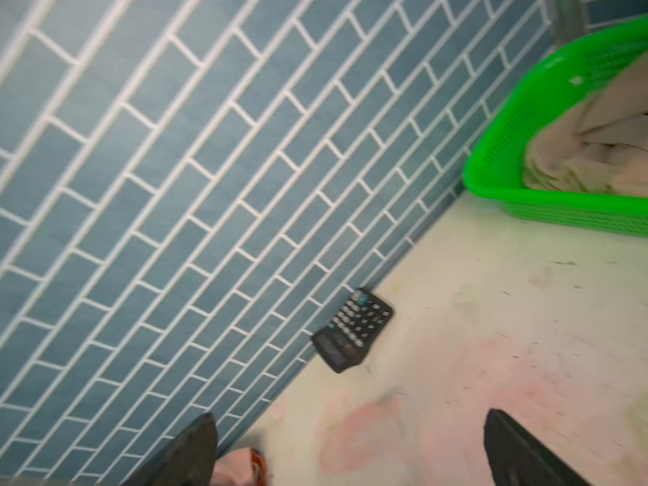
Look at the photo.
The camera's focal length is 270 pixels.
Please say distance from gripper finger tip until the black calculator. Report lengths in cm.
=> Roughly 41.4cm.
